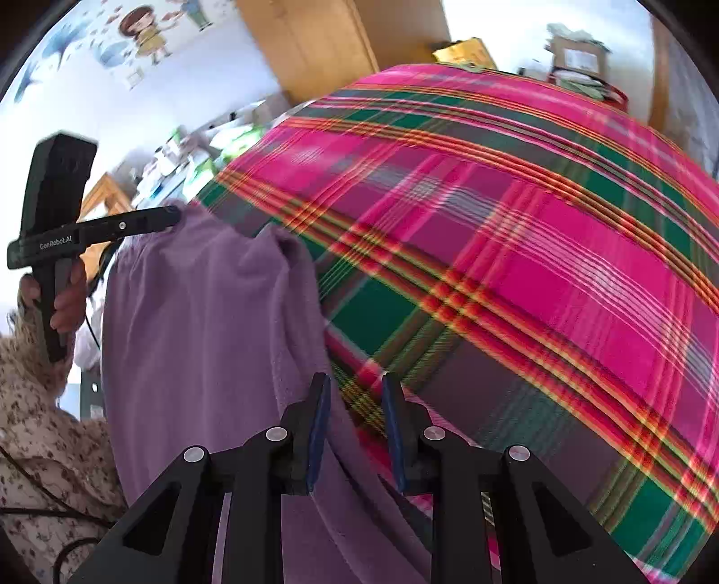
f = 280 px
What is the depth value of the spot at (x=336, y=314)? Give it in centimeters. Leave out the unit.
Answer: 15.8
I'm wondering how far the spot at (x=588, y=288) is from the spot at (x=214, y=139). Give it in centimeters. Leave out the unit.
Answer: 85.0
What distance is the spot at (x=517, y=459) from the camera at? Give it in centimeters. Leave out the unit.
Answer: 6.1
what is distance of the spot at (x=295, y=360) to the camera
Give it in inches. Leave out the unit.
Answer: 5.4
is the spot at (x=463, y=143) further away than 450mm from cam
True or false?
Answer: false
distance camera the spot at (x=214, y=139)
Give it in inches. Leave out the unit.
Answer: 23.2
